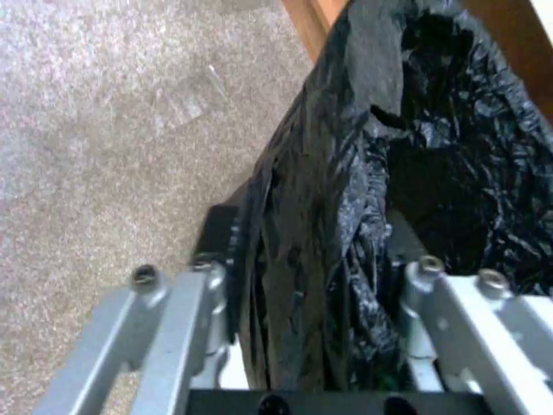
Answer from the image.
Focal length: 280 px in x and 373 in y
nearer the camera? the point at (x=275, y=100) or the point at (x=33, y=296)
The point at (x=33, y=296).
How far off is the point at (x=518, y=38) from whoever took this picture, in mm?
Roughly 335 millimetres.
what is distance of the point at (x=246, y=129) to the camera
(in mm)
Roughly 417 millimetres.
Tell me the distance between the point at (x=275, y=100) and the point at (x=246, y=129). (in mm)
Roughly 75 millimetres.
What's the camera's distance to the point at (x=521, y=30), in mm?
Roughly 327 millimetres.
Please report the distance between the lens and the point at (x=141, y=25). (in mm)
Roughly 373 millimetres.
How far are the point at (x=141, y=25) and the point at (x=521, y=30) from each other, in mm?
Roughly 467 millimetres.
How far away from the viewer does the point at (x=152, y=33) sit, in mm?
Roughly 378 millimetres.
